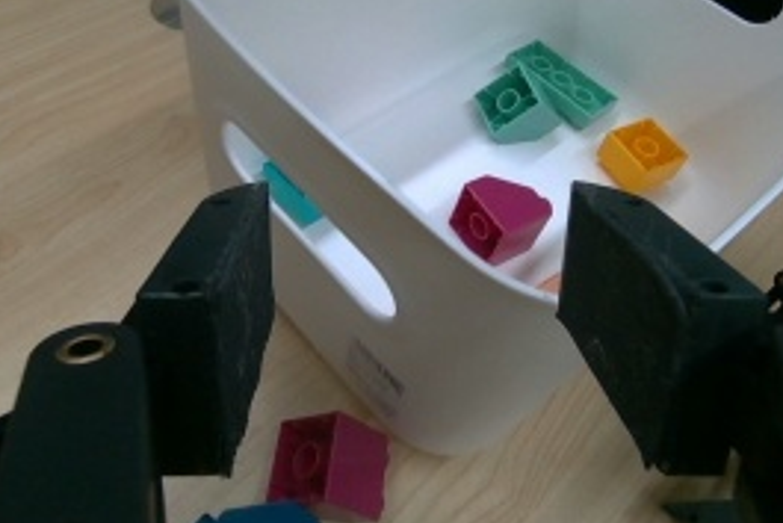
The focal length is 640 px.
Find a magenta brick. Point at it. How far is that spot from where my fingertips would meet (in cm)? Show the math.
Where the fingertips would meet: at (412, 241), depth ~ 11.4 cm
Magenta brick: at (329, 468), depth ~ 22.1 cm
Ahead = object depth - fingertip depth = 22.1 - 11.4 = 10.7 cm
Right of the fingertips ~ -2.0 cm
Down from the fingertips ~ 8.6 cm
Total distance = sqrt(ahead**2 + right**2 + down**2) = sqrt(10.7**2 + (-2.0)**2 + 8.6**2) = 13.9 cm
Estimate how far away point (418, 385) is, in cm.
20.1
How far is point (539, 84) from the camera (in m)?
0.367
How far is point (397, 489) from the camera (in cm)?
24.9
